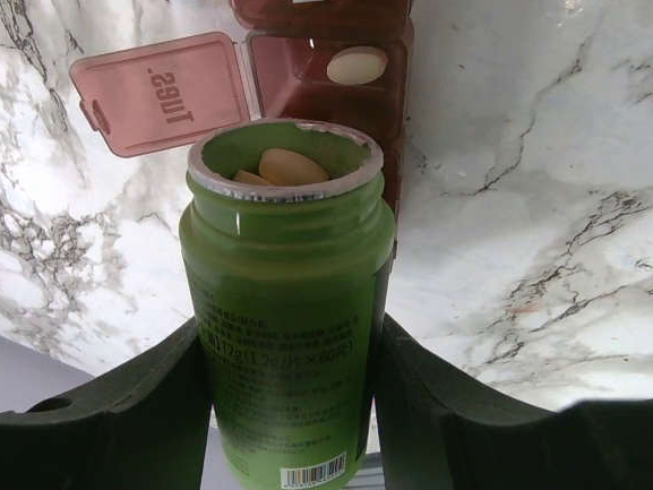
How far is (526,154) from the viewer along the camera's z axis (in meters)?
0.131

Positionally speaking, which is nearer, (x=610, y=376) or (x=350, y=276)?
(x=350, y=276)

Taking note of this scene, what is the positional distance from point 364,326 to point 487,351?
14.3 cm

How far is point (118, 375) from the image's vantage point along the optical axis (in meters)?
0.087

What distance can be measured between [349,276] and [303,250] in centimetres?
1.1

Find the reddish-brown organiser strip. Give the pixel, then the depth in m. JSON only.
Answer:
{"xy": [386, 89], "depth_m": 0.118}

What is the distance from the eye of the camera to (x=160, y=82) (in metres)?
0.108

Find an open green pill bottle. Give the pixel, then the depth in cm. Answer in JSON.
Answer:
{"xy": [286, 311], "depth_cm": 8.9}

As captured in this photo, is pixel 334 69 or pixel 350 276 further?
pixel 334 69

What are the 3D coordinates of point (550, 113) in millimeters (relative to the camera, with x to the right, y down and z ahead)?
(60, -35, 120)

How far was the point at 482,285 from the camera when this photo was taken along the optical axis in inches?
7.20

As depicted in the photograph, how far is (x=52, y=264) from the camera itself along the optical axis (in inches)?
11.61

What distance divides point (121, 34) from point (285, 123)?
0.072 m

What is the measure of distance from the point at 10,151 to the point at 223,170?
16.2 centimetres

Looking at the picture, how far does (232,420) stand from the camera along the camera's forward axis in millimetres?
116

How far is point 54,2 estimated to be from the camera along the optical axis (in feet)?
0.447

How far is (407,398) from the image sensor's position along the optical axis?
74 mm

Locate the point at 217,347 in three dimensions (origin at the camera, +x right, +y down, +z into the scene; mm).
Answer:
(-26, 24, 103)
